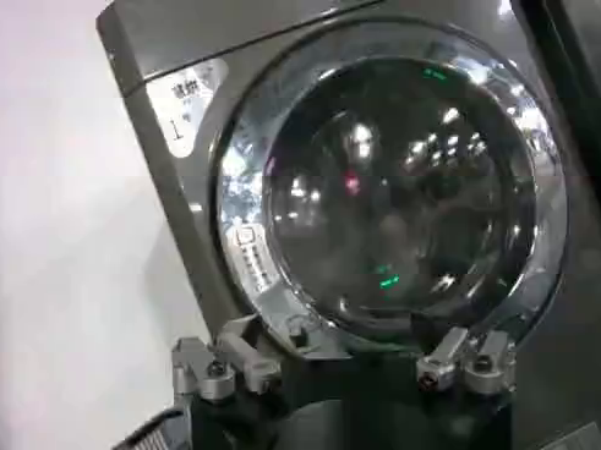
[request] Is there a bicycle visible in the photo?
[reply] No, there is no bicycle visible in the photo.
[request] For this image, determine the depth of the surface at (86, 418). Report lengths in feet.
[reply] 5.1
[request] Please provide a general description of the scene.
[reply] A dark grey front-loading laundry machine appears tilted in the view, with a shiny ring around its dark, reflective door and pale labels on its front. A plain white surface lies to the left. Metallic and black parts of a gripper are visible along the bottom edge.
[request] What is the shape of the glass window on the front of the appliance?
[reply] The glass window is round.
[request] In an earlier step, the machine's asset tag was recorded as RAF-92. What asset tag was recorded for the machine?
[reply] The recorded asset tag was RAF-92.
